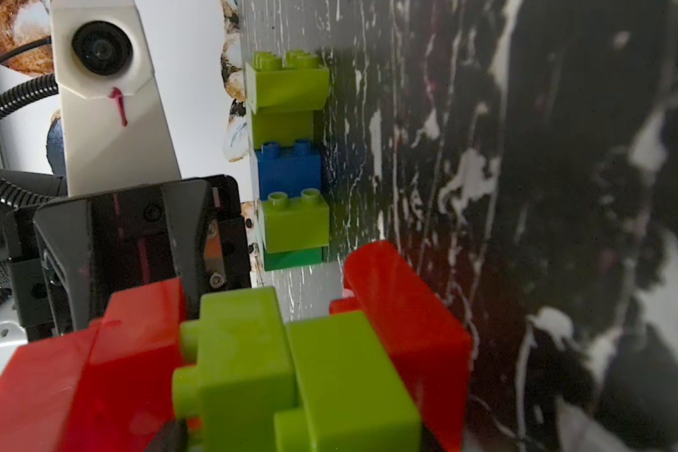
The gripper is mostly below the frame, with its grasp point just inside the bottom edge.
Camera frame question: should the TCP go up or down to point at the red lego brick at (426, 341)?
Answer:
In the picture, up.
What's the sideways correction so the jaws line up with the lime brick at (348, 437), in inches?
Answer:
0.3 inches right.
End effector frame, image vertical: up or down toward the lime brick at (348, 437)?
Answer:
Up in the wrist-cam view.
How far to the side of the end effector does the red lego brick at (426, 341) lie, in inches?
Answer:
About 0.9 inches right.
